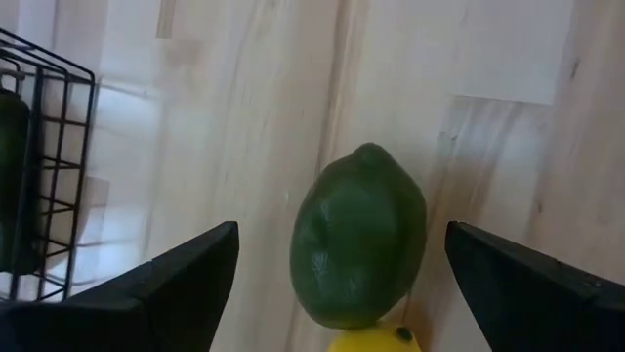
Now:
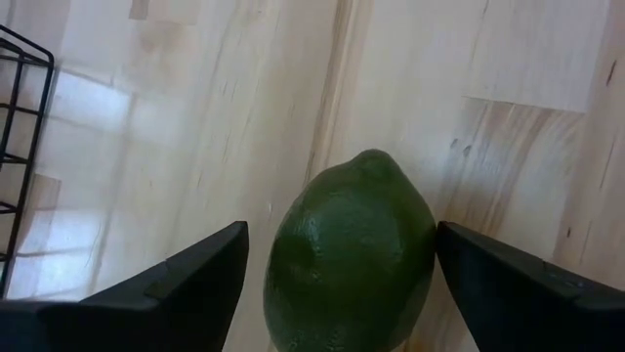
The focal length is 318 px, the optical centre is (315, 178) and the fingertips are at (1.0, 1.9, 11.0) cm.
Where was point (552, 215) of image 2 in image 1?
[526, 193]
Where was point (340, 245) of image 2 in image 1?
[347, 227]
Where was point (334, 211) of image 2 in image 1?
[341, 199]
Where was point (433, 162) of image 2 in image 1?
[425, 151]
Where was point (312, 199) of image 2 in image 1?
[322, 189]
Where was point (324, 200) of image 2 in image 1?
[332, 190]
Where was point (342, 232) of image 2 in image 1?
[349, 216]
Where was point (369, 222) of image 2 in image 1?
[367, 205]
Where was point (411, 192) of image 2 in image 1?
[405, 179]
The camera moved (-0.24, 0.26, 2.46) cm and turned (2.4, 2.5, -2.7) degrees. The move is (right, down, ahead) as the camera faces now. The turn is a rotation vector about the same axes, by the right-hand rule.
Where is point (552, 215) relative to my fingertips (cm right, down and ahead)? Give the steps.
Match in image 1: (526, 193)
Lens distortion: small
Corrected for the turn = (526, 193) rotated by (-2.4, -2.5, 2.7) degrees = (506, 215)
Parallax in x = 506 - 552 = -46 px
Pixels from centre = 506 - 315 = 191 px
Depth = (focal length × move right - pixels from centre × move ahead) / parallax = (318 × (-0.24) - 191 × 2.46) / (-46) = (-76.32 - 469.86) / (-46) = -546.18 / (-46) = 11.9 cm
Right of the camera = (x - centre x) × depth / focal length = (552 - 315) × 11.9 / 318 = 8.9 cm
Down from the camera = (y - centre y) × depth / focal length = (215 - 178) × 11.9 / 318 = 1.4 cm
From the fingertips = (right, down, depth) - fingertips = (8.9, 1.4, 11.9) - (1.0, 1.9, 11.0) = (7.9, -0.5, 0.9) cm
Would the fingertips close on that exact spot? no
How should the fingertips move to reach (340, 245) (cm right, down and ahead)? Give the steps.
Match in image 1: (347, 227)
Lens distortion: small
Corrected for the turn = (347, 227) rotated by (-2.4, -2.5, 2.7) degrees = (331, 242)
Parallax in x = 331 - 340 = -9 px, too small to triangulate
Depth ≈ 9.2 cm
Right of the camera = (x - centre x) × depth / focal length = (340 - 315) × 9.2 / 318 = 0.7 cm
Down from the camera = (y - centre y) × depth / focal length = (245 - 178) × 9.2 / 318 = 1.9 cm
From the fingertips = (right, down, depth) - fingertips = (0.7, 1.9, 9.2) - (1.0, 1.9, 11.0) = (-0.3, 0.0, -1.8) cm
Would the fingertips close on that exact spot? yes
